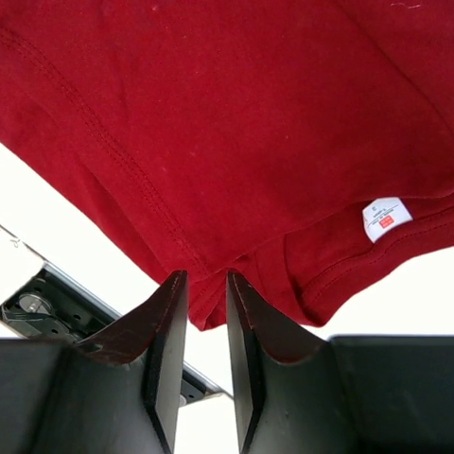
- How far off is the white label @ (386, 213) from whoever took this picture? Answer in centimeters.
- 20.3 cm
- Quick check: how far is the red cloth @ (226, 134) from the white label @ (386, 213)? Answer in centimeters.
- 9.7 cm
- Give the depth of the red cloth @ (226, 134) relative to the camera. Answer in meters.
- 0.190 m
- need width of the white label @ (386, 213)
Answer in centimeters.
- 2.3 cm
